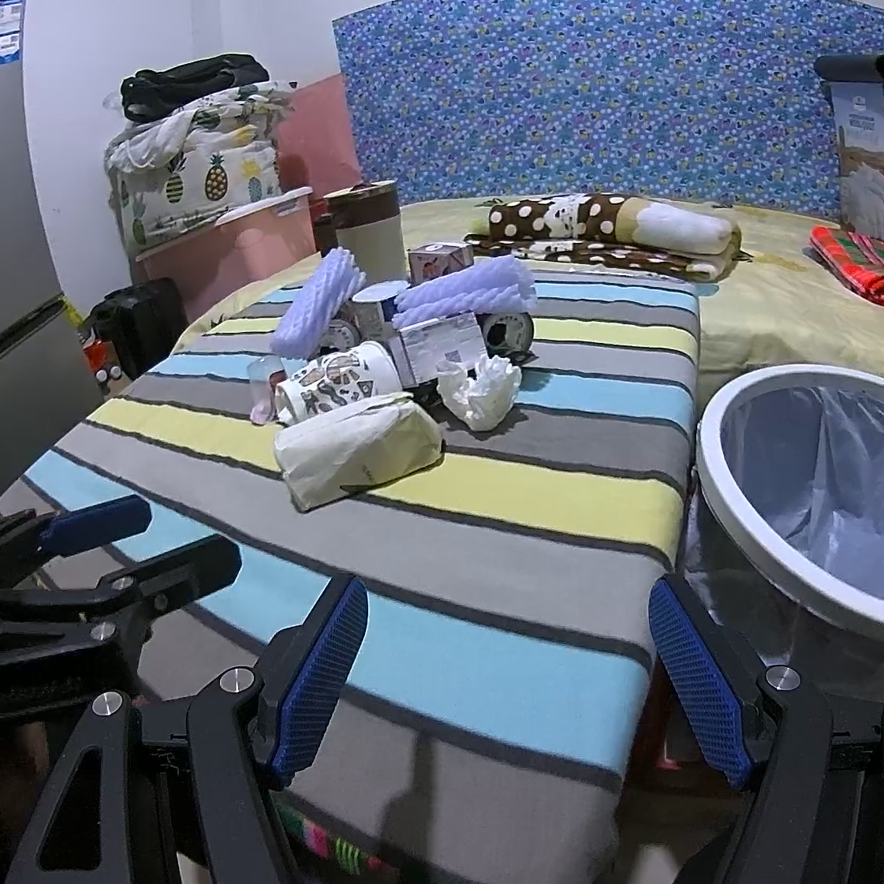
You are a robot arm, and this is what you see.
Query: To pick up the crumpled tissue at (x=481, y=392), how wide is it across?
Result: 43 mm
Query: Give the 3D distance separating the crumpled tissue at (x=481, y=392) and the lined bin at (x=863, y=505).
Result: 326 mm
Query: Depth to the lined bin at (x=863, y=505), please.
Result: 322 mm
